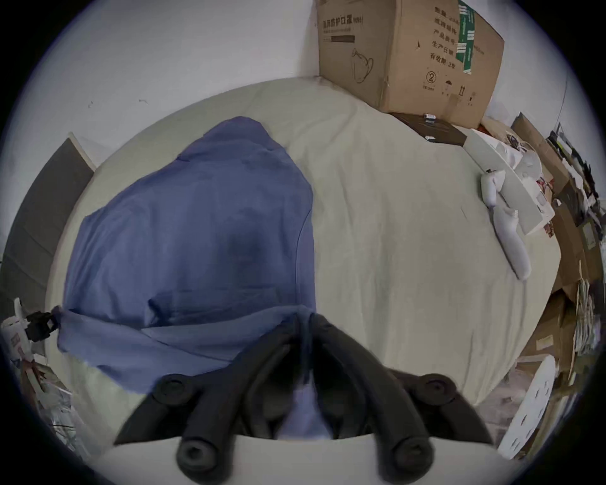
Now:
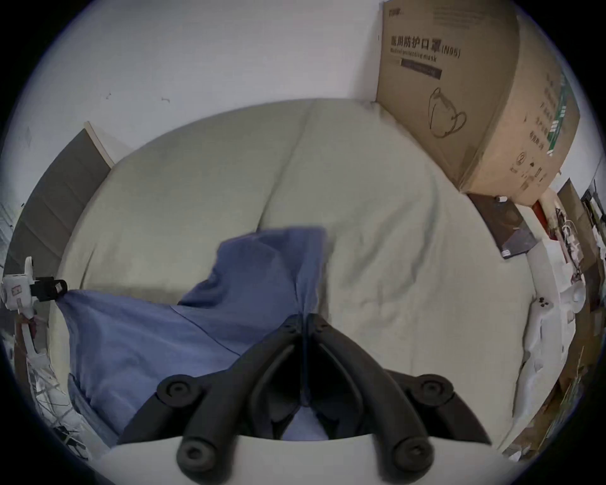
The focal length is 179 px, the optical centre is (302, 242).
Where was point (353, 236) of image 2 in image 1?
[287, 133]
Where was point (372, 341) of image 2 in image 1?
[303, 172]
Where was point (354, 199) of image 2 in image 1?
[289, 119]
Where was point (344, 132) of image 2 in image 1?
[286, 94]
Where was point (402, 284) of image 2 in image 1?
[323, 147]
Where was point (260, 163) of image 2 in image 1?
[225, 118]
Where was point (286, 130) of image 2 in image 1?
[243, 101]
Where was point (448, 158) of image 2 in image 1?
[369, 93]
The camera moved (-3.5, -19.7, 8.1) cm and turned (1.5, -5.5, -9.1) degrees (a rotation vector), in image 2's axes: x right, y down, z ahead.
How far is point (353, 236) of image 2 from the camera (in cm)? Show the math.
Match in image 1: (287, 133)
Lens distortion: too large to triangulate
Depth by eye ≈ 23.2 cm
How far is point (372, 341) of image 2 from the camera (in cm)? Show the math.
Match in image 1: (303, 172)
Lens distortion: too large to triangulate
Depth by eye ≈ 16.6 cm
